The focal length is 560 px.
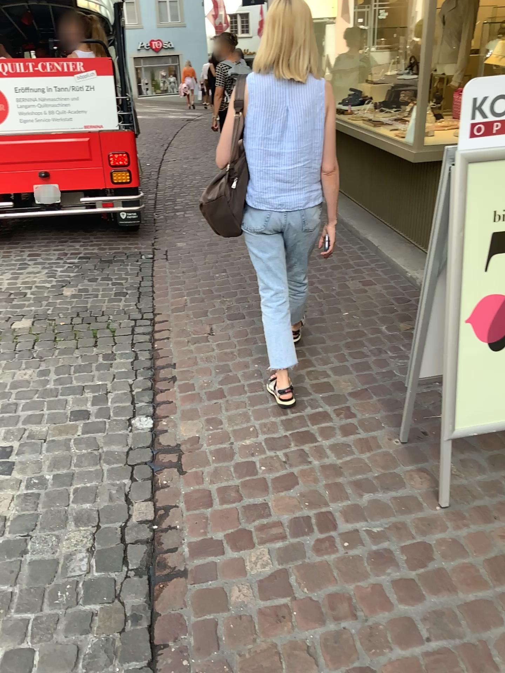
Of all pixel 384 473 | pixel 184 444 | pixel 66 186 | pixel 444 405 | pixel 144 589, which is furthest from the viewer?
pixel 66 186

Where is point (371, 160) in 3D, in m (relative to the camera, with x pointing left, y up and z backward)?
(-0.85, 1.20, -4.00)

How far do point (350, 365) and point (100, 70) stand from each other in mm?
2941

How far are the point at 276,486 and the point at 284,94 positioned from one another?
1.46 meters

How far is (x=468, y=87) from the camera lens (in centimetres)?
161

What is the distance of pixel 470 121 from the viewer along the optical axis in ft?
5.22

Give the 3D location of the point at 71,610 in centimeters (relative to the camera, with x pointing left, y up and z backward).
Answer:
(53, -83, -166)

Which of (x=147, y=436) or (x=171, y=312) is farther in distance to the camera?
(x=171, y=312)

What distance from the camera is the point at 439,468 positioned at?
1.94m

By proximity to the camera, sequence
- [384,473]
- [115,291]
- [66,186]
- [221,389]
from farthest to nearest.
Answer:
[66,186], [115,291], [221,389], [384,473]

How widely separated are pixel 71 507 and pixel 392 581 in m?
1.13

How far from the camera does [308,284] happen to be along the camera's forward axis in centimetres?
381

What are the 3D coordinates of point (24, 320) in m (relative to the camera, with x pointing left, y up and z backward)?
(1.39, 0.05, -3.42)

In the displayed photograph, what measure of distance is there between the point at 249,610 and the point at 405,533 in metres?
0.57

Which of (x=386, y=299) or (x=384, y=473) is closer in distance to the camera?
(x=384, y=473)

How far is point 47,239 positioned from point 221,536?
365 centimetres

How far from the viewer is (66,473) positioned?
7.18 ft

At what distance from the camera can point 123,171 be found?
14.6ft

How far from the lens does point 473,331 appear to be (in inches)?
67.3

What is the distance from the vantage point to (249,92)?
210cm

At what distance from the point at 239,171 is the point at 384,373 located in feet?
3.94

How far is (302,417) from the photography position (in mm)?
2455
